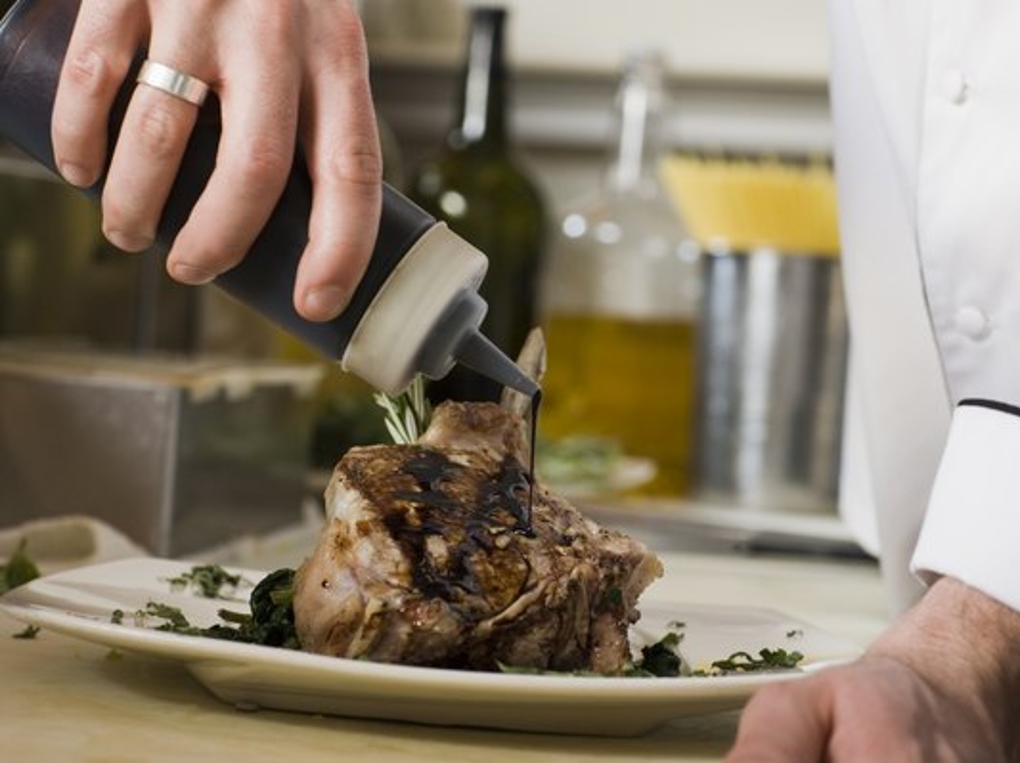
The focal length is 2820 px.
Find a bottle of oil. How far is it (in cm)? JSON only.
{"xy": [624, 301], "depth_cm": 205.3}
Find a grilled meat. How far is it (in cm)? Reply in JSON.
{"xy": [467, 559], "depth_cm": 91.3}
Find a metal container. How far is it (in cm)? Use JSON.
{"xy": [770, 381], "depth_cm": 184.3}
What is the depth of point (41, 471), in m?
1.334
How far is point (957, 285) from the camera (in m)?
1.162
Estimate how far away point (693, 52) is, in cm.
211.8
